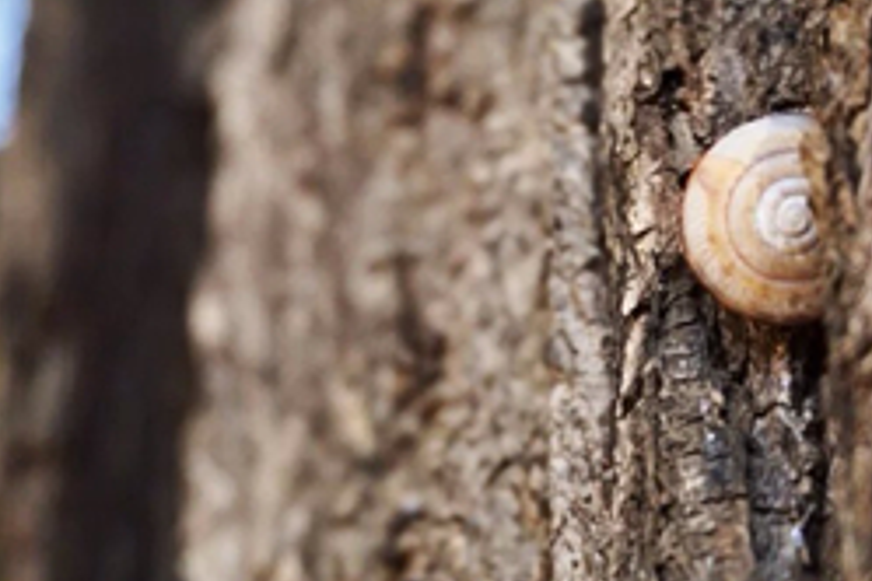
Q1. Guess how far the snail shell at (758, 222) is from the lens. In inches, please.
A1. 8.4 inches.

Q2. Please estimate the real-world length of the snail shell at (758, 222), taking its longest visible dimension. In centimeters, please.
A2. 1.4 centimeters.

